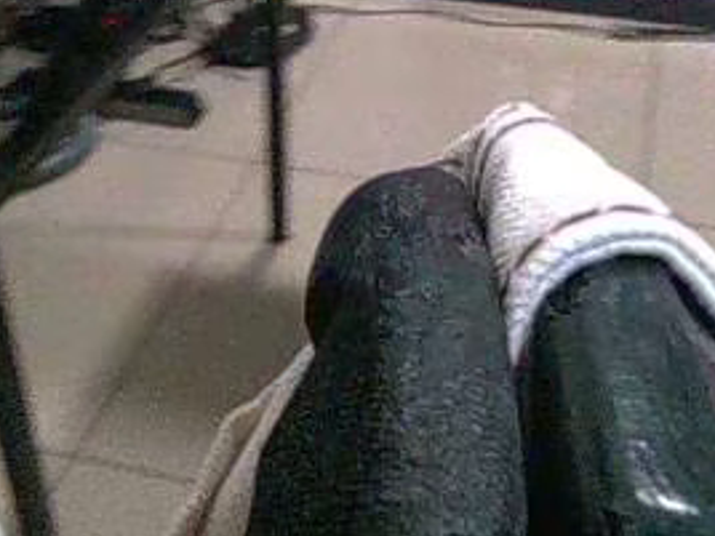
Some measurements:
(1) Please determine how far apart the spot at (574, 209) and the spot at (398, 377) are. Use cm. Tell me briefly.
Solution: 2.1 cm
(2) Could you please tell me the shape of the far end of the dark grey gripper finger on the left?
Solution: Rounded
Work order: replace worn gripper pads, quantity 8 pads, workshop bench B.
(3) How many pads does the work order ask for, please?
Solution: 8 pads
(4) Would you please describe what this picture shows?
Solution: Two dark gripper fingers, with white ribbed fabric around the end of the right one, are seen above a pale tiled floor with dark stand legs and cables nearby.
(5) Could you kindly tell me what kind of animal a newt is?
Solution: A newt is an amphibian.
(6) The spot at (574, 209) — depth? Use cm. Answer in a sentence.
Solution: The spot at (574, 209) sits about 7.6 cm away.
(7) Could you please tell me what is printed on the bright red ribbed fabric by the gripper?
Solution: The ribbed fabric is actually white rather than bright red, and no print can be made out on it.
